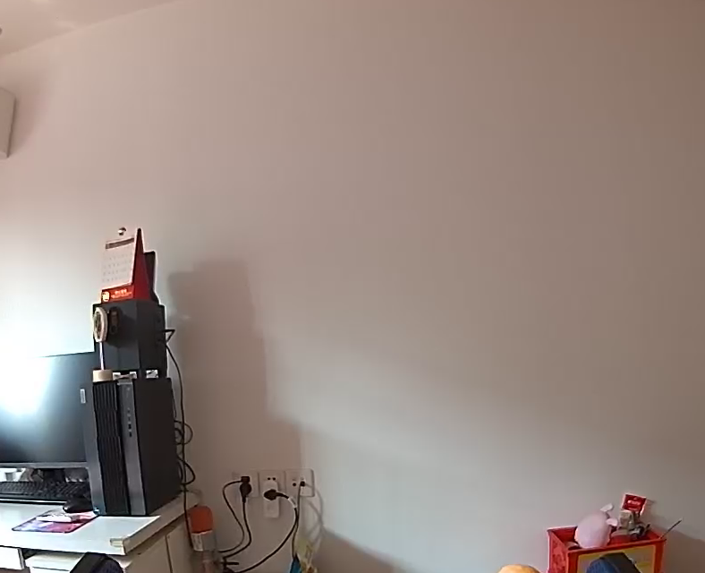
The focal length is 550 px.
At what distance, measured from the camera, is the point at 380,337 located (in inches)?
65.82

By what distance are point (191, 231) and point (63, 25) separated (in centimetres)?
118.0

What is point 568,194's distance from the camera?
1.73 m

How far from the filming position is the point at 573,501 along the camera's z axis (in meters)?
1.54

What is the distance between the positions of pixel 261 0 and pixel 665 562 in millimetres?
2507

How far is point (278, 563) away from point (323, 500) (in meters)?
0.25

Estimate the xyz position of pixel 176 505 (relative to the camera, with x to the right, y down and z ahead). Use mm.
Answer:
(-511, 611, 1434)

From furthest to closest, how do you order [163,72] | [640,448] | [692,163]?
[163,72], [692,163], [640,448]

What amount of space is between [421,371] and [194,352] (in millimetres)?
716

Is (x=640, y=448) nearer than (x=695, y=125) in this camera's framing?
Yes

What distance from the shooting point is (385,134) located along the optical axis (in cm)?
180.0

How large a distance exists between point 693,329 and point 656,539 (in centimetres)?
72.0

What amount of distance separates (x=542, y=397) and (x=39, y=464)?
5.301 feet

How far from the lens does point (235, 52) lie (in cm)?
189.9

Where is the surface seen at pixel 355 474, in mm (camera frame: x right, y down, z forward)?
(10, 566, 1597)

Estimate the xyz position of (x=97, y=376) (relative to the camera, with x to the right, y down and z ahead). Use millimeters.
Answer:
(-686, 219, 1361)

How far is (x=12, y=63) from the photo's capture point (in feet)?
6.55

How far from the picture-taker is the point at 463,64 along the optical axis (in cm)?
183.7

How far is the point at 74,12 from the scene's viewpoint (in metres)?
1.86

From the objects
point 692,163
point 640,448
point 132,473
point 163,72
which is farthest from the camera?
point 163,72

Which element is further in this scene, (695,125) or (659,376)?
(695,125)

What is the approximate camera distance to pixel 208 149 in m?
1.83

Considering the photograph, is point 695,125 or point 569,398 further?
point 695,125
